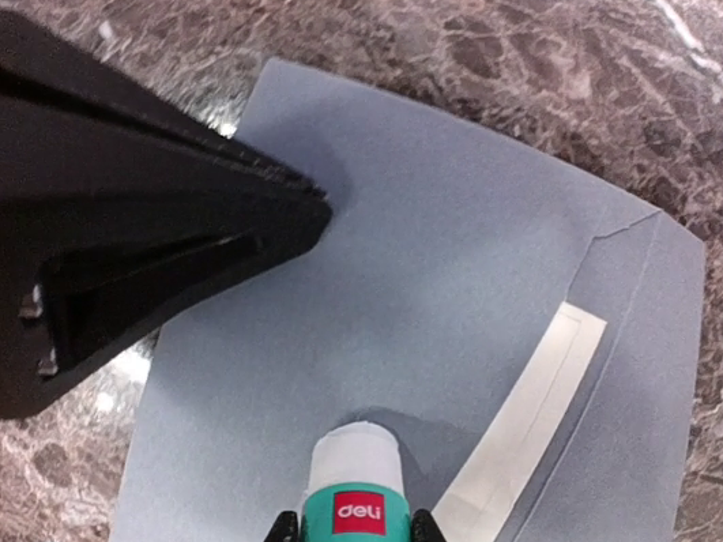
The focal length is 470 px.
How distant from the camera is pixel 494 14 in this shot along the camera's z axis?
11.0 cm

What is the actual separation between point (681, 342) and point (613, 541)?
0.061 metres

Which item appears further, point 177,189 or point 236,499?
point 236,499

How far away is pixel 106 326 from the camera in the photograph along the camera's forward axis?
83 mm

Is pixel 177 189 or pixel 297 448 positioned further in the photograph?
pixel 297 448

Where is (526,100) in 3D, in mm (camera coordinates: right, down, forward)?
(42, -44, 109)

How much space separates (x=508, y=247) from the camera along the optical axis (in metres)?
0.109

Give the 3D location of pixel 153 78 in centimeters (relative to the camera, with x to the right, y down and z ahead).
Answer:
(-5.8, -5.5, 11.5)

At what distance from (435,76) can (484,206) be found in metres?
0.035

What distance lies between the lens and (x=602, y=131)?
108 mm

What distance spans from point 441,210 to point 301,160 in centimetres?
3.6

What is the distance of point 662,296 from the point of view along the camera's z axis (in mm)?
107

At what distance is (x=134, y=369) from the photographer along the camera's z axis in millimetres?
115

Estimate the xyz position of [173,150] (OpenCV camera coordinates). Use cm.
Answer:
(-2.9, -1.9, 6.7)

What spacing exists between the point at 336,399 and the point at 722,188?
0.124 metres

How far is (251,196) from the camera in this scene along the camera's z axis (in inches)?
3.07

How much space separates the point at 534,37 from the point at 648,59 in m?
0.036

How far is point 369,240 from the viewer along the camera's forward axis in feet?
0.364

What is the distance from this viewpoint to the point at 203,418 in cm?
11.3

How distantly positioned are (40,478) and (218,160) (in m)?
0.125
